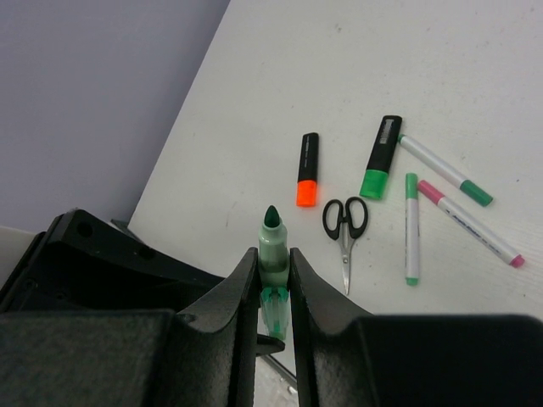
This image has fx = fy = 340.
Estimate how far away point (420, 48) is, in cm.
41.1
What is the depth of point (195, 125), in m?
0.639
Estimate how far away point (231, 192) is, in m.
0.537
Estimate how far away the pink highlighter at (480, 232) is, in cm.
31.2
